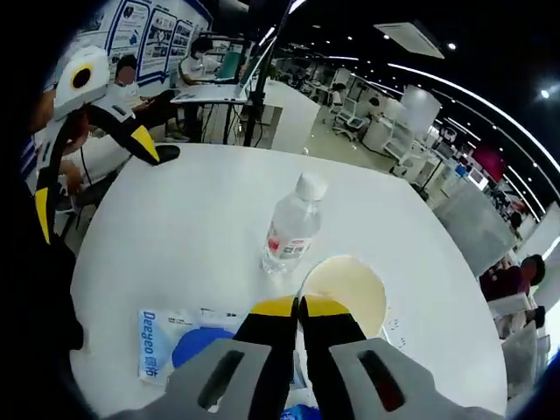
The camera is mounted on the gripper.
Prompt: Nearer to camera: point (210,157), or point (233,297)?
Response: point (233,297)

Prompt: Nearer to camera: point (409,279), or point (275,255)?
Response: point (275,255)

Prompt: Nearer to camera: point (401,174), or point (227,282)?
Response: point (227,282)

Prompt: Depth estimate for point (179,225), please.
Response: approx. 295 millimetres

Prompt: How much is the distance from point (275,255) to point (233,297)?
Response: approx. 94 millimetres

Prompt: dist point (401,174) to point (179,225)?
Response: approx. 3267 millimetres

